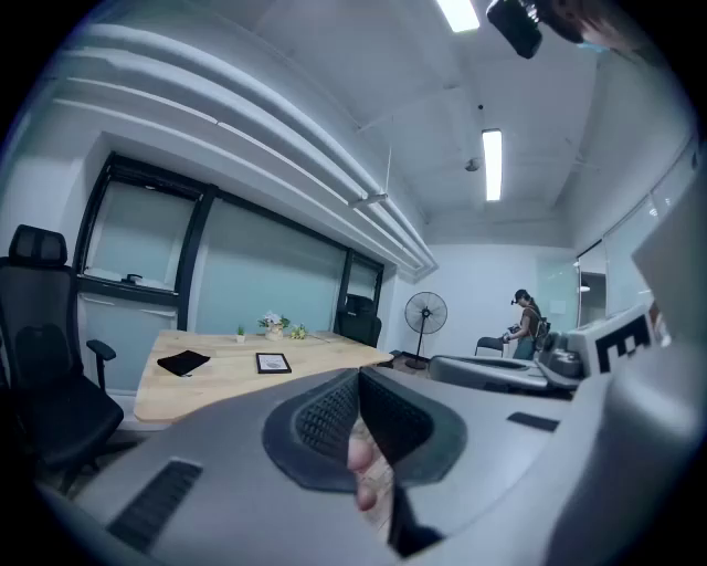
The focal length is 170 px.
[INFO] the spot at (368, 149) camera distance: 1.84 m
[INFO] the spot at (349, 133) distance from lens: 1.55 m
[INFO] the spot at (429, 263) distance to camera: 3.01 m
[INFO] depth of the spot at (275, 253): 1.52 m
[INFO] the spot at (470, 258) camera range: 2.77 m
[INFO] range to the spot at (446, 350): 2.70 m
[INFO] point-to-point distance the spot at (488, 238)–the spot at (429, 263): 1.28 m
